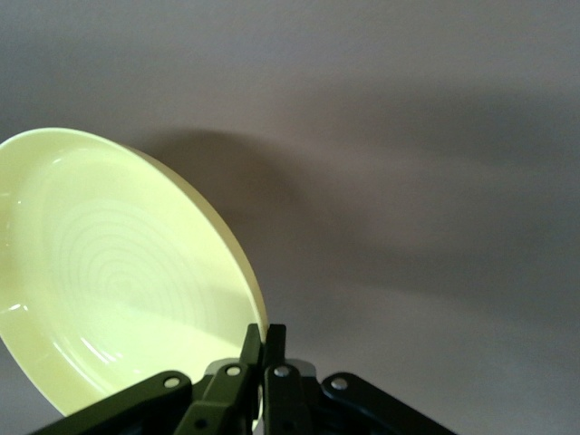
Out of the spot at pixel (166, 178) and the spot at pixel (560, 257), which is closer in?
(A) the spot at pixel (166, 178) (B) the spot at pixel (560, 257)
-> (A)
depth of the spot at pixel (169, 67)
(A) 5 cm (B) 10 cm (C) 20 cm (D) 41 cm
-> (C)
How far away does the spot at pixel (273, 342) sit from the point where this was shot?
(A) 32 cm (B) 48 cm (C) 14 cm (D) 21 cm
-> (C)
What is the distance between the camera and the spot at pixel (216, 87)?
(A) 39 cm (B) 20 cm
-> (B)
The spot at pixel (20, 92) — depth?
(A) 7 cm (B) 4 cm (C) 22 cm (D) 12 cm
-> (C)
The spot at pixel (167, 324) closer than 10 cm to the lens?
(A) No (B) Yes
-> (A)
